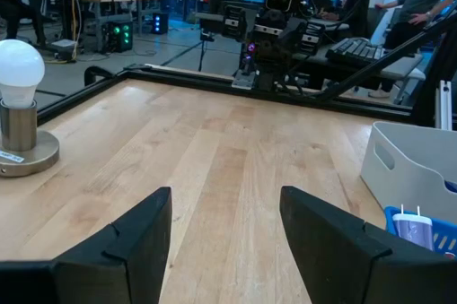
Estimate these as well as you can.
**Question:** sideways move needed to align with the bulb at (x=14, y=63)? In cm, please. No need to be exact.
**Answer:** Left: 22 cm

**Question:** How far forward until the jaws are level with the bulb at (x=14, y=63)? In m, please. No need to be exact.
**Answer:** Roughly 0.24 m

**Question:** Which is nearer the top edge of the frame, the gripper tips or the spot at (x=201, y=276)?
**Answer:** The gripper tips

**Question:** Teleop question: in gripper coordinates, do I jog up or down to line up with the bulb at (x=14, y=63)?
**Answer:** Up

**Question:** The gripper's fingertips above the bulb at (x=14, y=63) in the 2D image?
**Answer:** No

